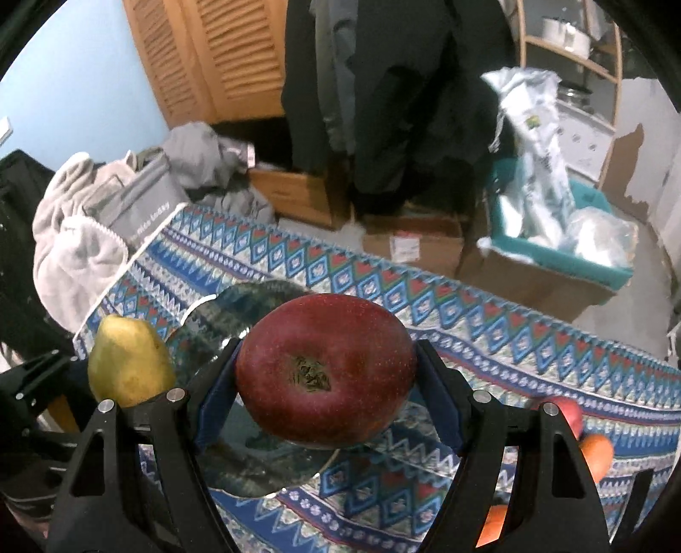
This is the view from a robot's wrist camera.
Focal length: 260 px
Where in the image can you see a red apple?
column 328, row 374

